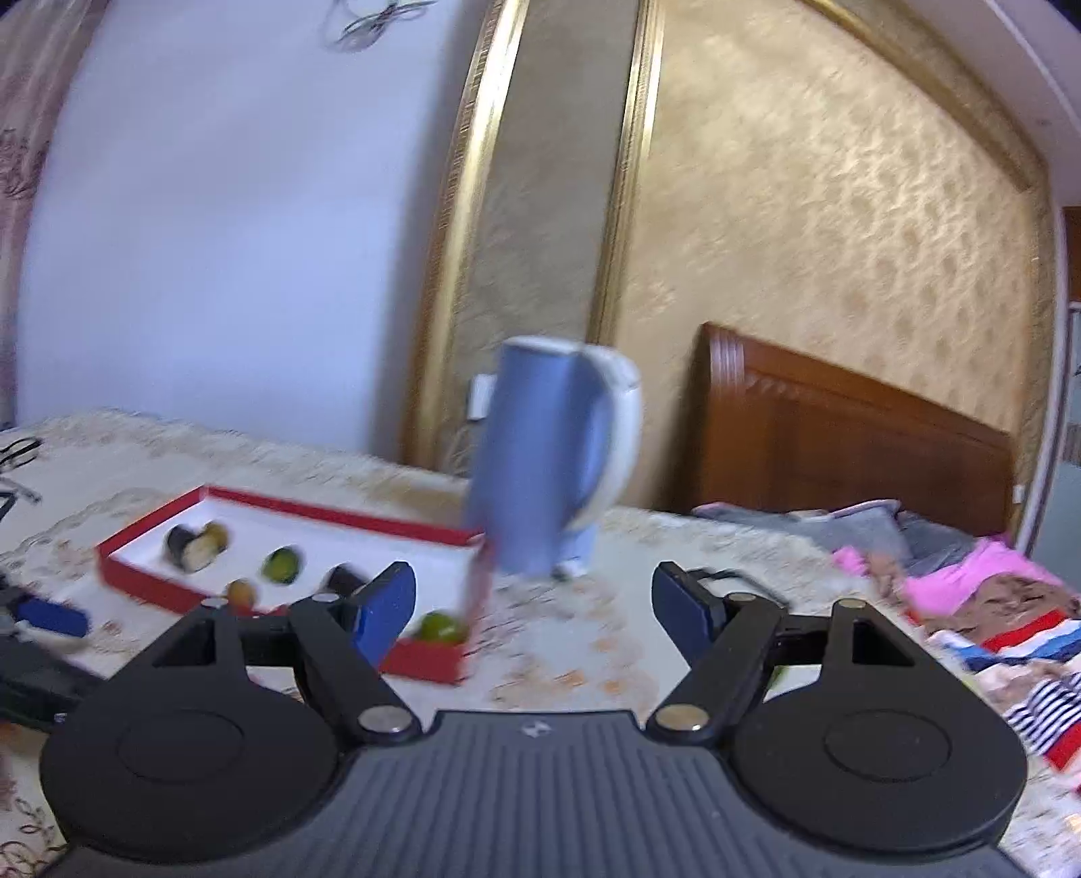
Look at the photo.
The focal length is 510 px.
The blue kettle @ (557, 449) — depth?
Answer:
48.7 centimeters
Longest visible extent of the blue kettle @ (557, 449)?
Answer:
23.4 centimeters
